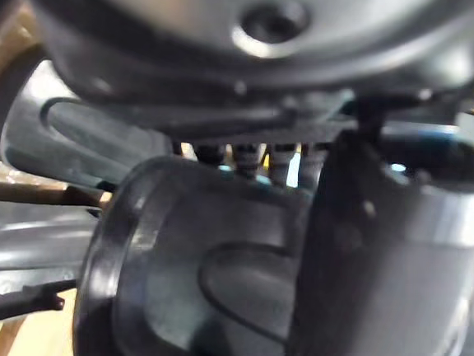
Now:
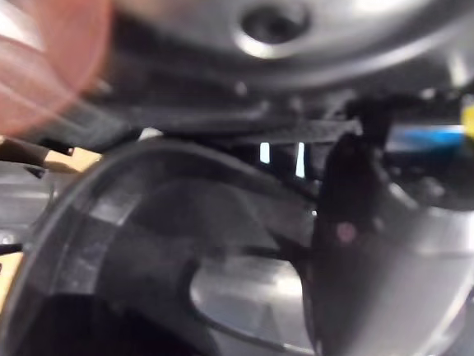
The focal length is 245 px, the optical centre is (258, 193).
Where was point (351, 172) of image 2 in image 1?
on the gripper
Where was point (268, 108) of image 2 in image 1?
on the gripper
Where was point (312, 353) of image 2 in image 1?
out of view
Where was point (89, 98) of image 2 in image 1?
on the gripper
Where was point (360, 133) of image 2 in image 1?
on the gripper
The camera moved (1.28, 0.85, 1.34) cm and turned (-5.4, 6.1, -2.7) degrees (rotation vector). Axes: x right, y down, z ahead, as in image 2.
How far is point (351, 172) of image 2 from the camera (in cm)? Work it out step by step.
Match in image 1: it moves with the camera, so can't triangulate
Depth by eye: about 5.6 cm
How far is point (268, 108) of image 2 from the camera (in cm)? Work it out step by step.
Match in image 1: it moves with the camera, so can't triangulate
Depth by eye: about 6.1 cm
